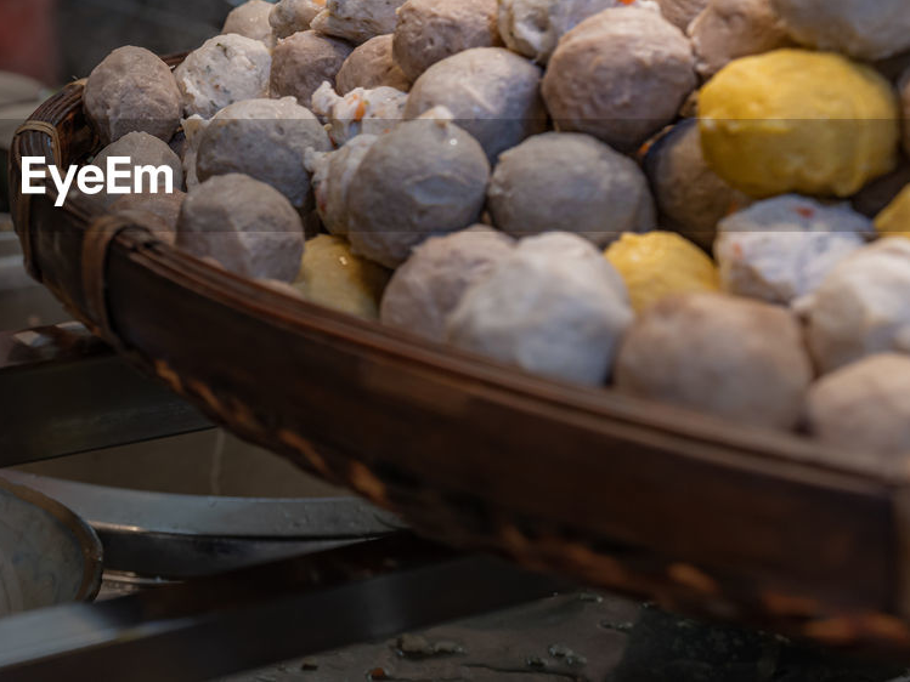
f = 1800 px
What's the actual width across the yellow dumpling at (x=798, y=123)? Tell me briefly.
The width of the yellow dumpling at (x=798, y=123) is 5.1 cm.
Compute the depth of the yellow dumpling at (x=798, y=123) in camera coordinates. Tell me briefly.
The yellow dumpling at (x=798, y=123) is at a depth of 45.7 cm.
